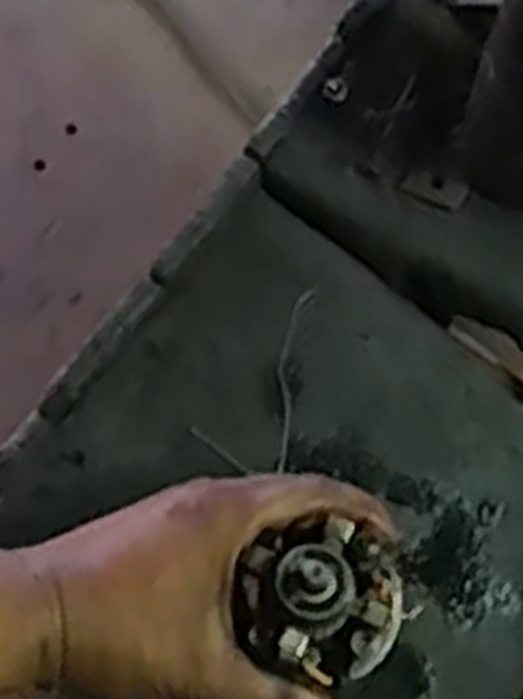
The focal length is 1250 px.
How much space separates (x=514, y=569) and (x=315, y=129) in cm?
27.0

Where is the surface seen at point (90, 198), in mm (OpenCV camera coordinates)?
(-232, -204, 1700)

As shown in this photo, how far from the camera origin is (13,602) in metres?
0.492

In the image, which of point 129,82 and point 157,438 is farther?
point 129,82

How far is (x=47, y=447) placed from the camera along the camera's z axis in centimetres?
65.6

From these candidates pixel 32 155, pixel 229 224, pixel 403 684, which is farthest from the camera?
pixel 32 155

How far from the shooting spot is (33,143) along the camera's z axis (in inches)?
67.56

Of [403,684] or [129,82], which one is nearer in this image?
[403,684]

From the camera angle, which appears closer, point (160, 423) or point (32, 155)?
point (160, 423)

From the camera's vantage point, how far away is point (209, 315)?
0.684 meters

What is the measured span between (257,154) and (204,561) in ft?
0.935

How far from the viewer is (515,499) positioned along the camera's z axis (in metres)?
0.651

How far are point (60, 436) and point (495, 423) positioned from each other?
0.231 m

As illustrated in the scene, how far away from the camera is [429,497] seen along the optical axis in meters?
0.655

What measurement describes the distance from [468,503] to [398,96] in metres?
0.237

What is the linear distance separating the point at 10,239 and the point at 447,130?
105.2 cm

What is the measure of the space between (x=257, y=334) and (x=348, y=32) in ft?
0.653

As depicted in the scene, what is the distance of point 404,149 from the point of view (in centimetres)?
70.8

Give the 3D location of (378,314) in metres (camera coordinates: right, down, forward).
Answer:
(0.064, -0.019, 0.691)

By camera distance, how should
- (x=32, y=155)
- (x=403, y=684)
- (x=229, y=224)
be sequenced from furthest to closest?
(x=32, y=155) → (x=229, y=224) → (x=403, y=684)

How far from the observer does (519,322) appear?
27.12 inches

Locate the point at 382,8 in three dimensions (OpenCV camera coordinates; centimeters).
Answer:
(7.2, -20.3, 75.4)

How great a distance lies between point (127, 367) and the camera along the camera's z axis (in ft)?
2.218
